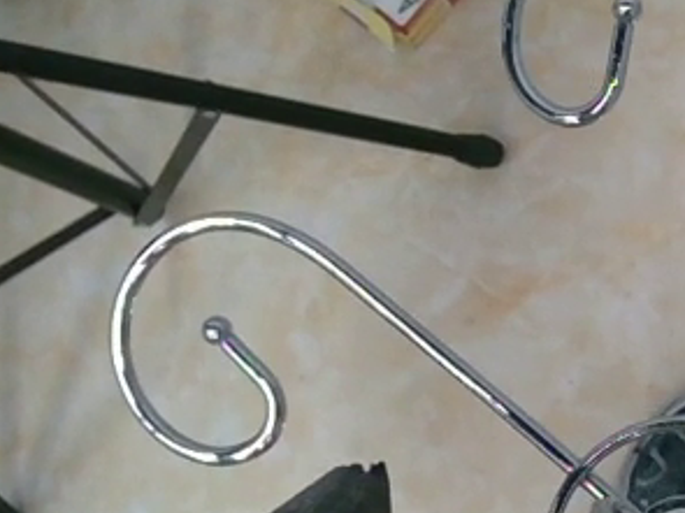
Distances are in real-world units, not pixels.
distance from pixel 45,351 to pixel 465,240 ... 0.267 m.
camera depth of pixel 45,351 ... 0.654 m.
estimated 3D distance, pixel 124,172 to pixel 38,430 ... 0.161 m.
